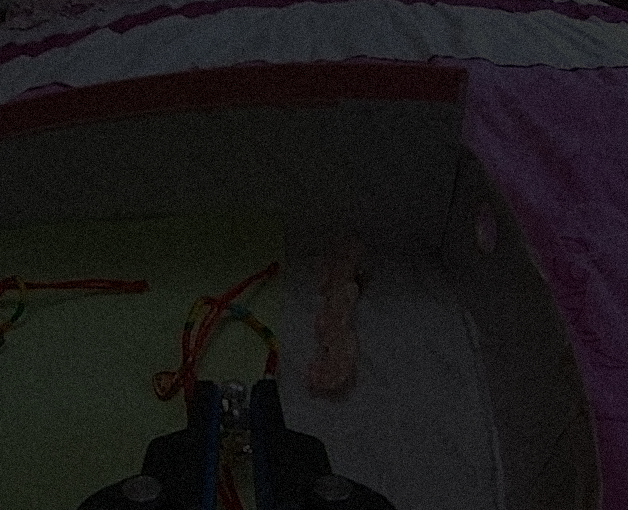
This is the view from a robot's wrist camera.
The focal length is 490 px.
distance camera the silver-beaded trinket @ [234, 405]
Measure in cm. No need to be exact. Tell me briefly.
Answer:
Close to 11 cm.
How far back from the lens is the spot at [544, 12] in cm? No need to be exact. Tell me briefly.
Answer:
Its depth is about 64 cm.
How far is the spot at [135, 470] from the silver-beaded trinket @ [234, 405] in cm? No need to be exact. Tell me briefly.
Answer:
It comes to 5 cm.
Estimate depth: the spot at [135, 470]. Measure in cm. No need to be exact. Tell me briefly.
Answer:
It's roughly 13 cm from the lens.
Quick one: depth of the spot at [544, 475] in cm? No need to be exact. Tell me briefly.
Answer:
The spot at [544, 475] sits about 10 cm away.
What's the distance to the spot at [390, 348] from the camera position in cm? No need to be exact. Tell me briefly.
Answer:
I'd estimate 16 cm.
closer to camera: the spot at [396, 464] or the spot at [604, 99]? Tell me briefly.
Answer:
Should be the spot at [396, 464].
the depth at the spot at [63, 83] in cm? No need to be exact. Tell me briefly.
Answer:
I'd say 40 cm.
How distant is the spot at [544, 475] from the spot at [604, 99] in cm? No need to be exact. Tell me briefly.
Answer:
About 36 cm apart.
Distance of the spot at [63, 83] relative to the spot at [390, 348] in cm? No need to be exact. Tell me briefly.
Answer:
approx 40 cm
